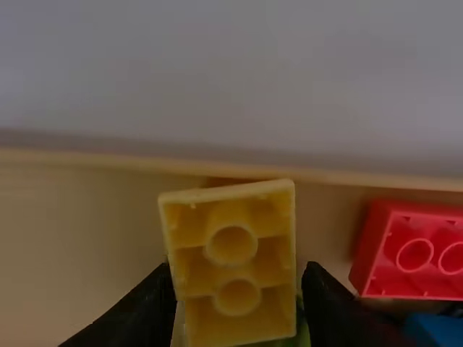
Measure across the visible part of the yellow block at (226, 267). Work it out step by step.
Physical span ≈ 3.5 cm
Edges: (172, 273), (295, 260)
Span in the image = √((295 − 172)² + (273 − 260)²) = 124 px
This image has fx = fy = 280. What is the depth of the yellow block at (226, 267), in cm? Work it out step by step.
Distance from the camera = focal length × physical span / span in the image = 280 × 3.5 / 124 = 7.9 cm
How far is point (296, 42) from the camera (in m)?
0.079
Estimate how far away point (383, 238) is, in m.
0.087
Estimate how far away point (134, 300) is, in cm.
6.6
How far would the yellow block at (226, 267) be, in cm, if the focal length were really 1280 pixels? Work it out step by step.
Distance from the camera = focal length × physical span / span in the image = 1280 × 3.5 / 124 = 36.1 cm
